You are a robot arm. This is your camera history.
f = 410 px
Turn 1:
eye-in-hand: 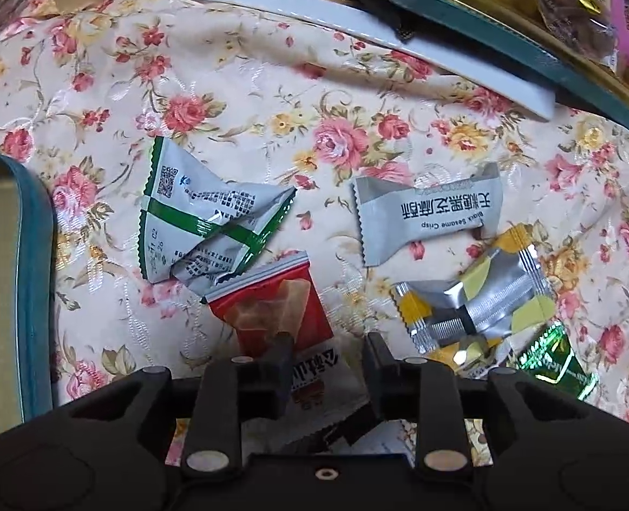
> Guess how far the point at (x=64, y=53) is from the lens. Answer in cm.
That's 17.0 centimeters.
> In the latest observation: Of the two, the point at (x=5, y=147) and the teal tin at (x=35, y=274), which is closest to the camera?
The closer one is the teal tin at (x=35, y=274).
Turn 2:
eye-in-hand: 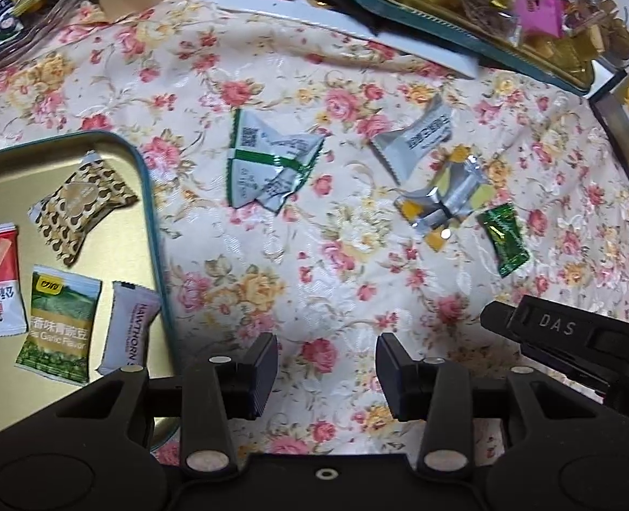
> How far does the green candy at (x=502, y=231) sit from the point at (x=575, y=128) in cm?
It comes to 17.0 centimeters.
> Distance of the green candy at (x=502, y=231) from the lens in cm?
Estimated at 29.6 centimeters.
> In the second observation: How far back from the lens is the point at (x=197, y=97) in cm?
About 26.8 centimeters from the camera.
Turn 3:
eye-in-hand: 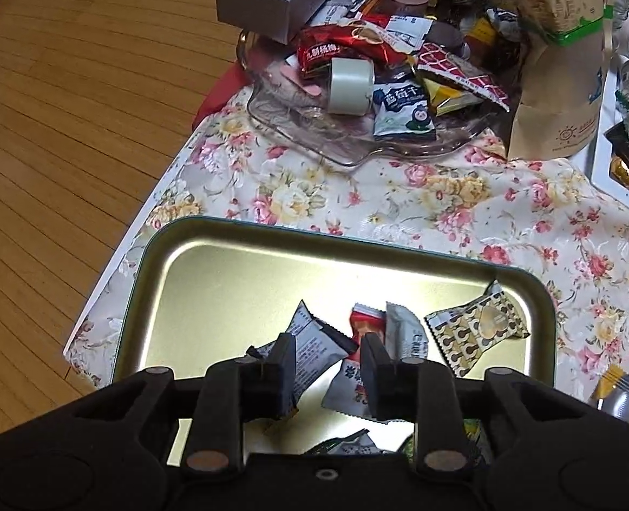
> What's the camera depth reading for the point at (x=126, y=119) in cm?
That's 69.8 centimeters.
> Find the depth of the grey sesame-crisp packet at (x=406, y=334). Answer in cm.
Roughly 25.6 centimeters from the viewpoint.
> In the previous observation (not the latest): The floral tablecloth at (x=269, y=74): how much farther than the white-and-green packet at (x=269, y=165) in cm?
It's 3.7 centimeters farther away.
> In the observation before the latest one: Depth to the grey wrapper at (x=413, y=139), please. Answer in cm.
Its depth is about 27.9 centimeters.
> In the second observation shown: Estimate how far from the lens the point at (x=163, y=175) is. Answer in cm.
About 25.9 centimeters from the camera.
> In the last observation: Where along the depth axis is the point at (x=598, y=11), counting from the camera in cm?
22.3 centimeters from the camera.
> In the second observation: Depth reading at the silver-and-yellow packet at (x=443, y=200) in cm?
It's about 28.5 centimeters away.
